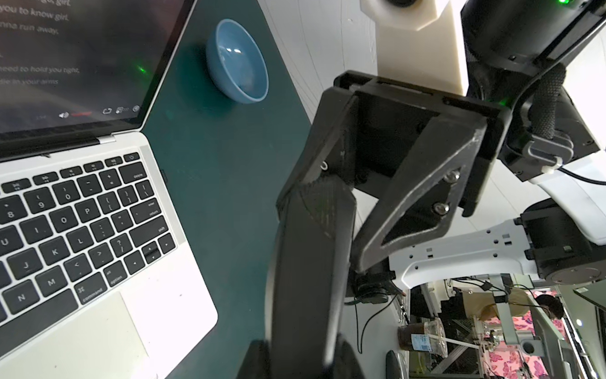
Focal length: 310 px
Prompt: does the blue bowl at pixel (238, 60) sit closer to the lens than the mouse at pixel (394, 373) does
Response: yes

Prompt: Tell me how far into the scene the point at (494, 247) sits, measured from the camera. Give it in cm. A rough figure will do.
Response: I'd say 44 centimeters.

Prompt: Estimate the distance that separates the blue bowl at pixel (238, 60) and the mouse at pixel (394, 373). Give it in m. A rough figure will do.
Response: It's about 0.79 meters.

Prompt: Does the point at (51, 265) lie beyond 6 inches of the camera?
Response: yes

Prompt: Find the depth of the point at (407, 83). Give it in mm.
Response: Somewhere near 172 millimeters.

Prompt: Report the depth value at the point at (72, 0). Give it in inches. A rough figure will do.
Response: It's about 7 inches away.

